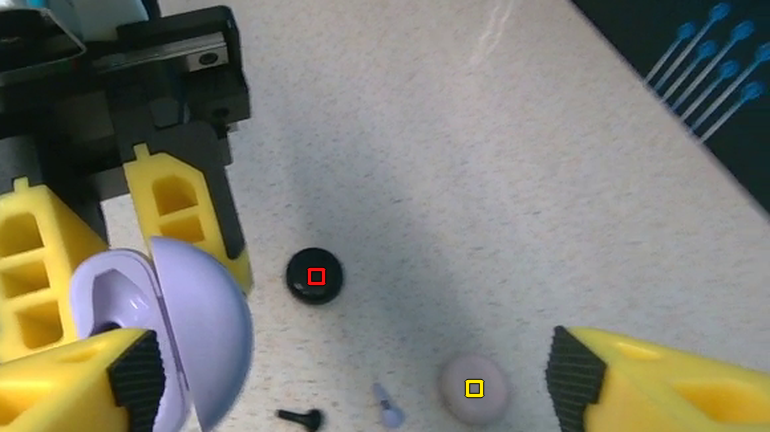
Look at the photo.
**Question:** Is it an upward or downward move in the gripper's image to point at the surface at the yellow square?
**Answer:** Down.

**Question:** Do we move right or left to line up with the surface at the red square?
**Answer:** Left.

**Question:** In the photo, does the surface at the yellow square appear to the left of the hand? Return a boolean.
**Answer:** False

